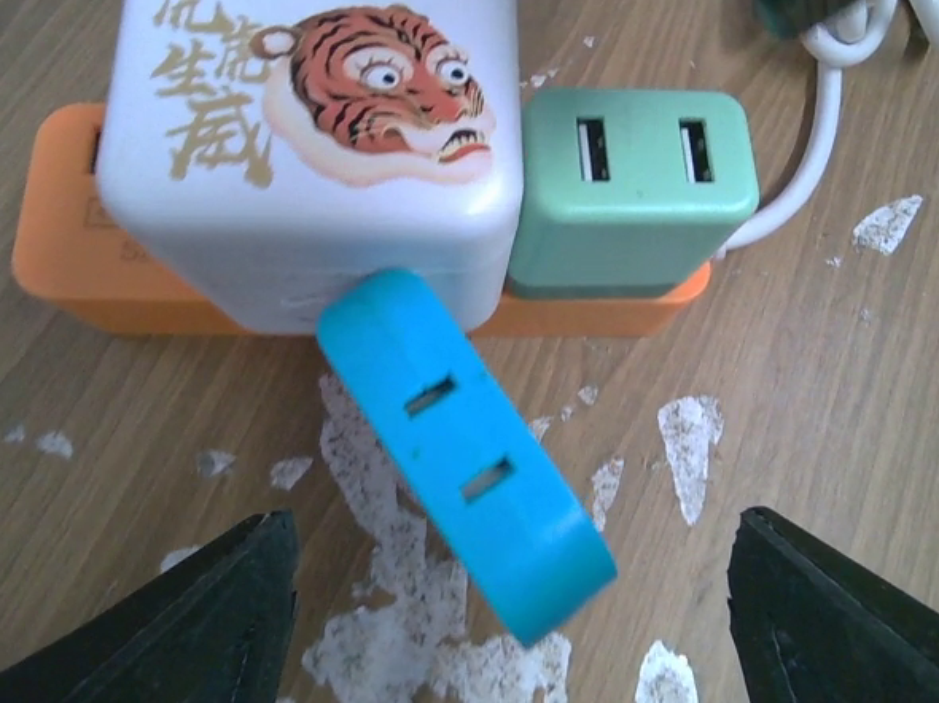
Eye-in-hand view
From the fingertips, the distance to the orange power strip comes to 11.4 cm.
